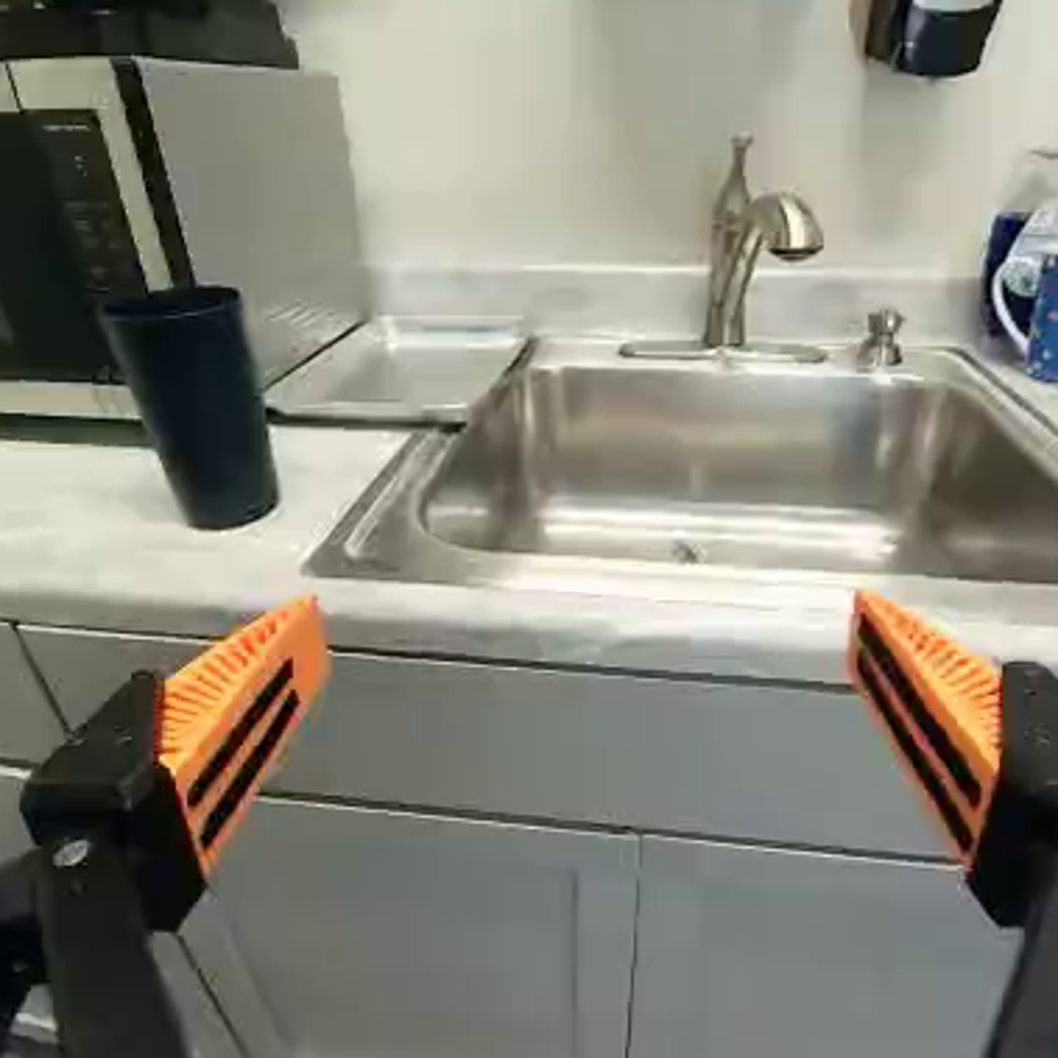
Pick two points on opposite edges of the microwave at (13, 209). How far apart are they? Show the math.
Actual span ≈ 29.3 cm
Endpoints: (3, 62), (27, 412)
Span in pixels = sqrt((27 - 3)^2 + (412 - 62)^2) = 351 px
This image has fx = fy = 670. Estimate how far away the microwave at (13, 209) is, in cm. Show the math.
Depth = focal length * actual span / span in pixels = 670 * 29.3 / 351 = 55.9 cm
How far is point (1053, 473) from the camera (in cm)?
55.9
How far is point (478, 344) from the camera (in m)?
0.815
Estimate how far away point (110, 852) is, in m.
0.104
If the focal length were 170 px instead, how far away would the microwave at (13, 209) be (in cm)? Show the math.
Depth = focal length * actual span / span in pixels = 170 * 29.3 / 351 = 14.2 cm
